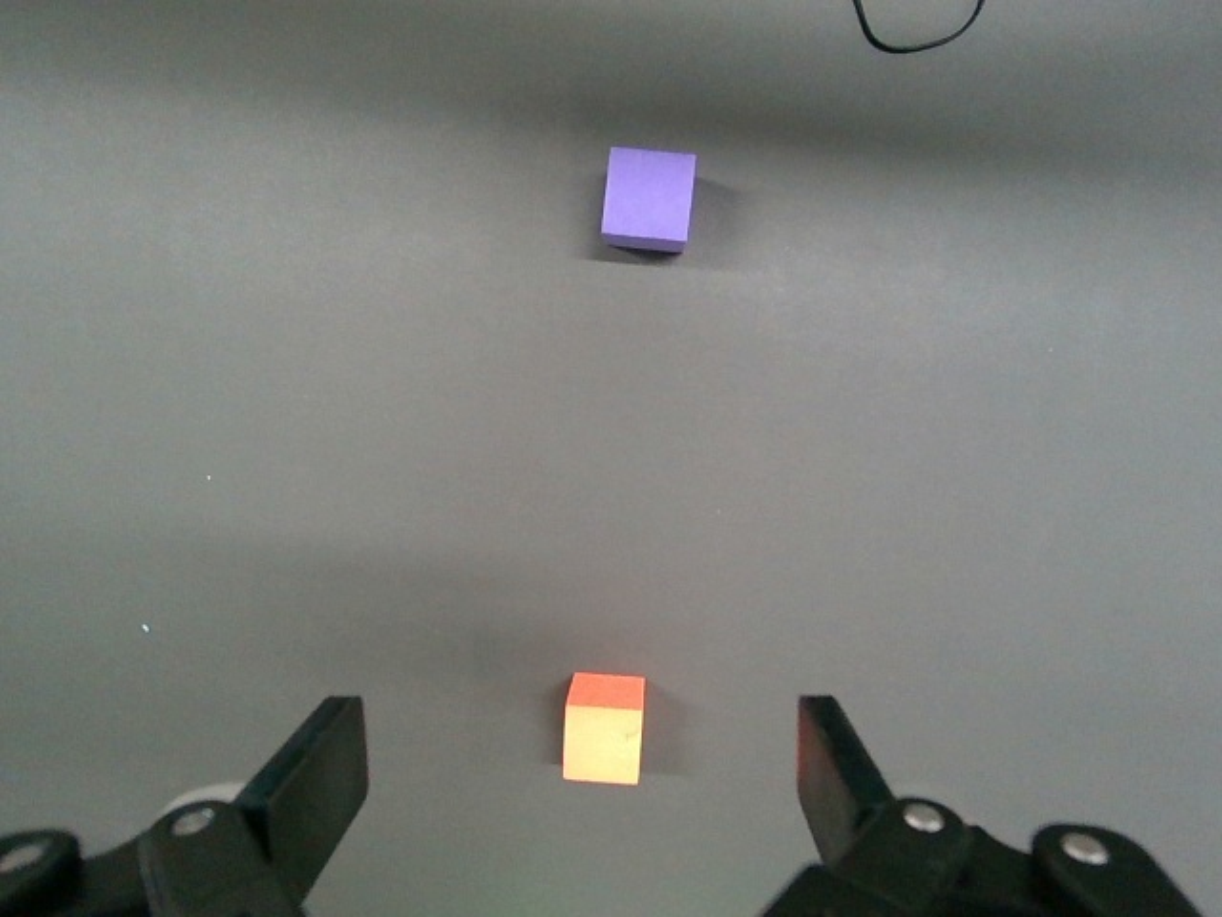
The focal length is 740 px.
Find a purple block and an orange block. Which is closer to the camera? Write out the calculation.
Purple block: pixel (646, 205), depth ≈ 52.0 cm
Orange block: pixel (604, 707), depth ≈ 57.6 cm
Depths: 52.0 < 57.6
Answer: purple block
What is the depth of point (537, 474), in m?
0.610
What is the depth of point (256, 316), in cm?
60.5
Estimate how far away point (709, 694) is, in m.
0.627
